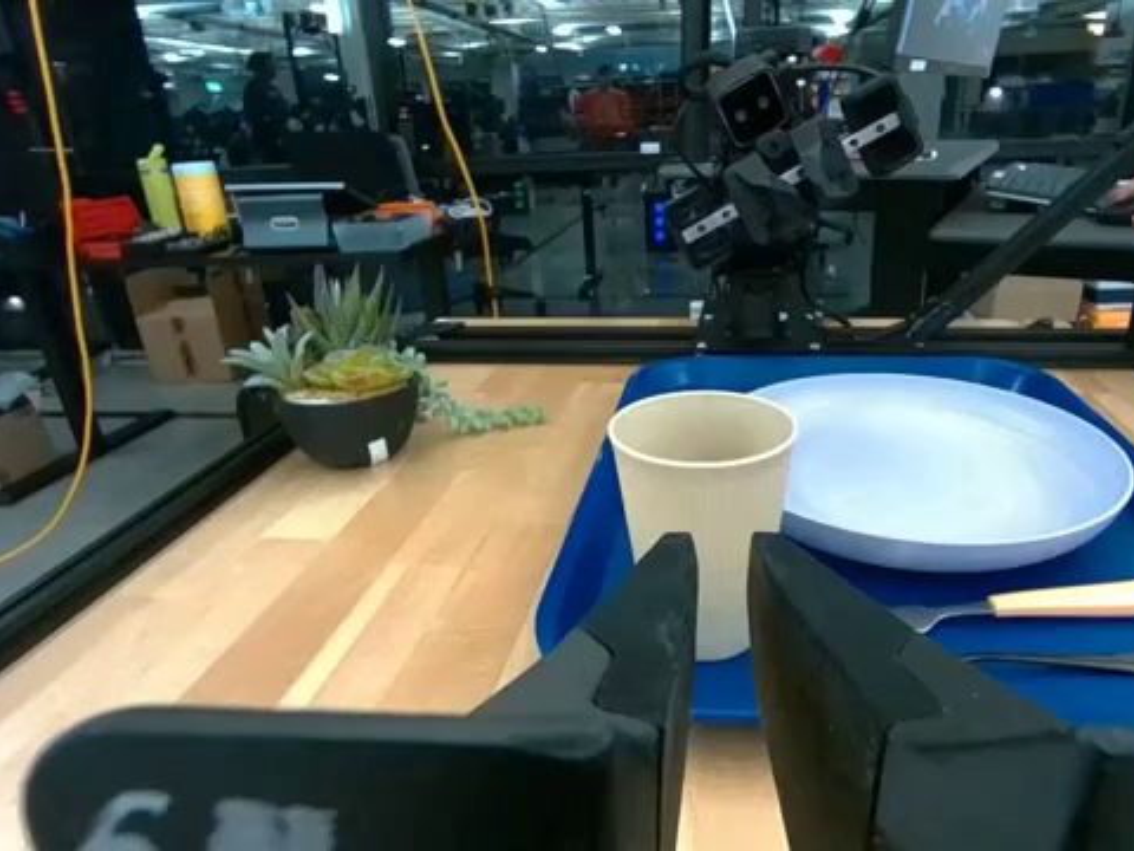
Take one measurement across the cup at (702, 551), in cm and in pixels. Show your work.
True size ≈ 12.6 cm
Endpoints: (702, 391), (702, 660)
Size in the image = 660 − 391 = 269 px
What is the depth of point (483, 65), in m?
3.56
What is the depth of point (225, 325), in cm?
339.8
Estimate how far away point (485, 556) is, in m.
0.45
